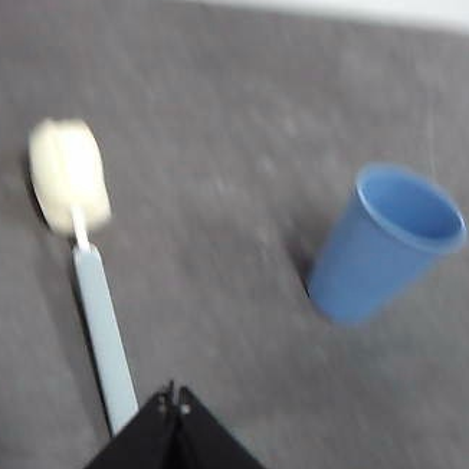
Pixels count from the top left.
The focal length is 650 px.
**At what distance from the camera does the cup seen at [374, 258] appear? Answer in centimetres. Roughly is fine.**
Depth: 45 centimetres.

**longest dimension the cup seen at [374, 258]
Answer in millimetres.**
It comes to about 121 millimetres.

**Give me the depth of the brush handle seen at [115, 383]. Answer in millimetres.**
403 millimetres, roughly.

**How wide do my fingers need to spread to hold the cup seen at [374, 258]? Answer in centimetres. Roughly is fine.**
It measures about 7 centimetres.

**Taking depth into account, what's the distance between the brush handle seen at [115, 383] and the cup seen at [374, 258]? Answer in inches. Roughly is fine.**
That's roughly 8 inches.

